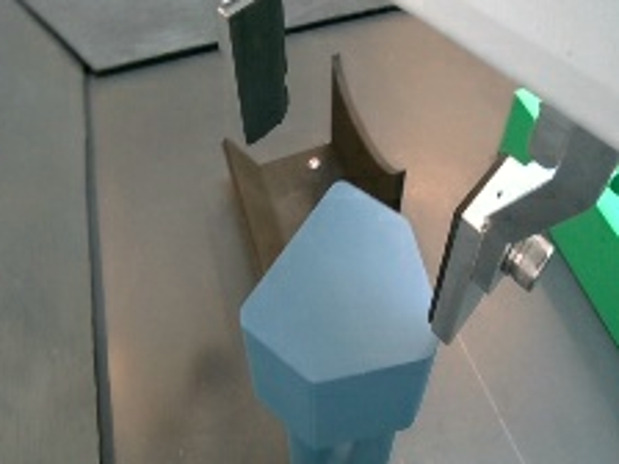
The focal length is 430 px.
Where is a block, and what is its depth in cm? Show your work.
Position in the image: (341, 343)
Endpoints: (251, 362), (435, 343)
Size in the image = √((435 - 251)² + (362 - 343)²) = 185 px
True size ≈ 6.2 cm
Distance = focal length × true size / size in the image = 430 × 6.2 / 185 = 14.4 cm
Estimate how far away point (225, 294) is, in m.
0.332
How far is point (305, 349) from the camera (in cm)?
13.6
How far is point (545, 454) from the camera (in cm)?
27.6
